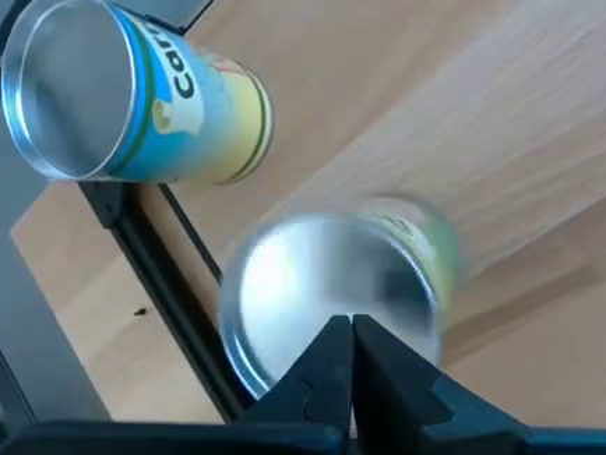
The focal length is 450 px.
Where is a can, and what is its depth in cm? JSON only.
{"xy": [136, 109], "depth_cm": 15.5}
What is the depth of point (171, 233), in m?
0.322
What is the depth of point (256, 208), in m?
0.252
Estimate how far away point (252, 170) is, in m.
0.249
